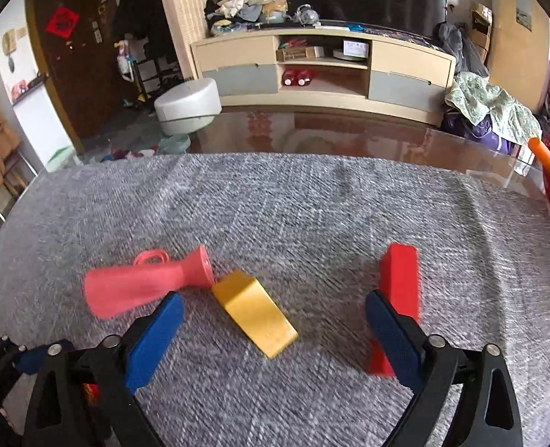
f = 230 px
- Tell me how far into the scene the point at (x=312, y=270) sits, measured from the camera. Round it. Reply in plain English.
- The point at (x=312, y=270) lies at roughly 0.15 m from the camera.
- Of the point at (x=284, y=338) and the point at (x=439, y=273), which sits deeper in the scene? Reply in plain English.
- Depth comparison of the point at (x=284, y=338) and the point at (x=439, y=273): the farther is the point at (x=439, y=273).
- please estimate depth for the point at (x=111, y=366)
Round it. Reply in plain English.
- Along the camera's viewing axis, the point at (x=111, y=366) is 0.05 m out.
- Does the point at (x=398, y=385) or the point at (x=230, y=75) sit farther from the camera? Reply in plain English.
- Of the point at (x=398, y=385) and the point at (x=230, y=75), the one with the larger depth is the point at (x=230, y=75).
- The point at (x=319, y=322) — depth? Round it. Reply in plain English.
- The image puts the point at (x=319, y=322) at a depth of 0.12 m.
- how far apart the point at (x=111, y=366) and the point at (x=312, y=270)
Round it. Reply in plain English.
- The 3D distance between the point at (x=111, y=366) and the point at (x=312, y=270) comes to 0.12 m.
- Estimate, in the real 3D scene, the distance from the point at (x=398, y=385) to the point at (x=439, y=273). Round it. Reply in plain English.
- Between the point at (x=398, y=385) and the point at (x=439, y=273), the distance is 0.08 m.
